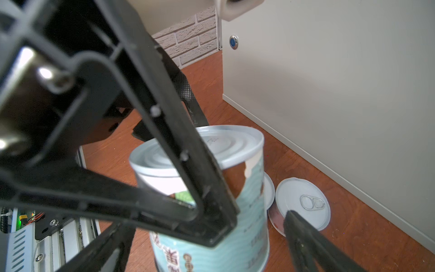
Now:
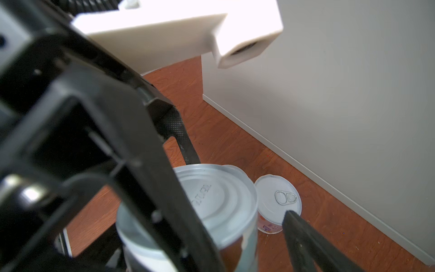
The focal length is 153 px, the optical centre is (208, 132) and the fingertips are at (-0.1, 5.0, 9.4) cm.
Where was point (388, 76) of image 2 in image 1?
out of view
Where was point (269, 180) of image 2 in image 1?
[294, 183]
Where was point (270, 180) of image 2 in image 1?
[295, 183]
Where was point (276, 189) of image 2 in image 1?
[301, 193]
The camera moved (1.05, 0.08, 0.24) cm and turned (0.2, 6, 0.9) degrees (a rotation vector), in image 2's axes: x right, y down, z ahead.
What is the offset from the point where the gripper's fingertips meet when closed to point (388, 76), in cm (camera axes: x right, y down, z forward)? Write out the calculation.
In image 1: out of view, so can't triangulate
Estimated depth ≈ 16.9 cm
Right of the camera ≈ 19.9 cm
Down from the camera ≈ -5.9 cm
Offset = (right, down, depth) - fingertips = (19.9, -5.9, 16.9) - (-0.1, 5.0, 9.4) = (20.0, -10.9, 7.5) cm
If I closed now, would that point be between the fingertips? no
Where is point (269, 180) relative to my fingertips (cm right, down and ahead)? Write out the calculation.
In image 1: (294, 183)
Lens distortion: small
With the camera's turn undone = (294, 183) rotated by (-0.2, -6, -0.9) degrees = (275, 180)
Shift in x = 275 - 269 = 6 px, too small to triangulate
Estimated depth ≈ 26.1 cm
Right of the camera ≈ 10.5 cm
Down from the camera ≈ 7.6 cm
Offset = (right, down, depth) - fingertips = (10.5, 7.6, 26.1) - (-0.1, 5.0, 9.4) = (10.6, 2.6, 16.7) cm
If I closed now, would that point be between the fingertips? no
